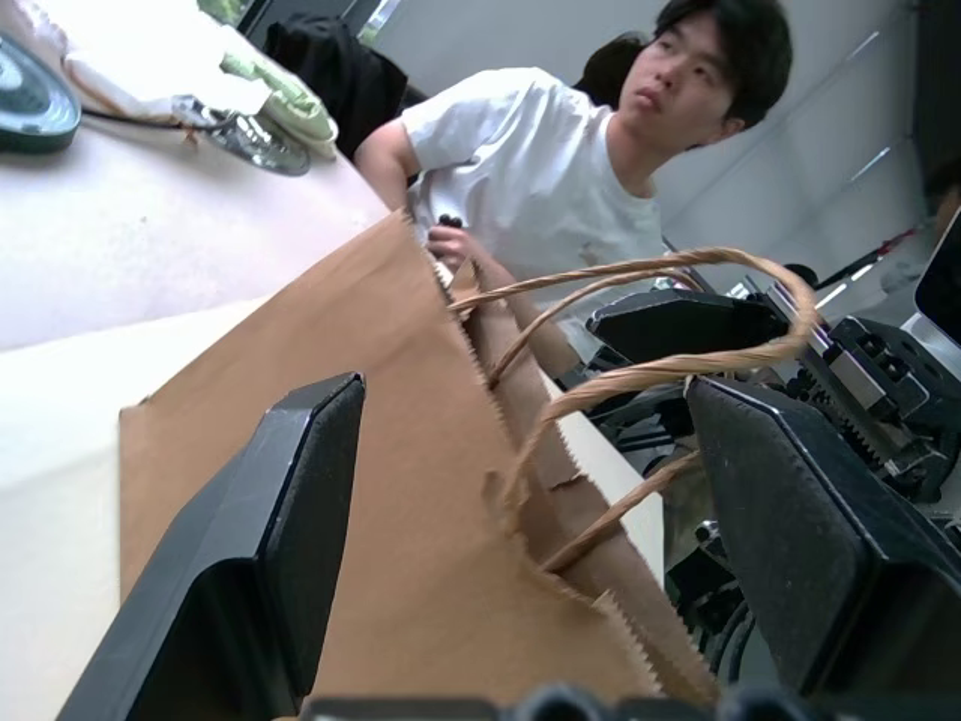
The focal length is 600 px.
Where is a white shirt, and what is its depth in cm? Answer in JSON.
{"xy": [508, 143], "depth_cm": 89.2}
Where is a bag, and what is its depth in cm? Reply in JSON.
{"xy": [448, 609], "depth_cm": 12.4}
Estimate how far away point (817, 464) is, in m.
0.071
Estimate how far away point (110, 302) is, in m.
0.286
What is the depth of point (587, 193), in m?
0.910
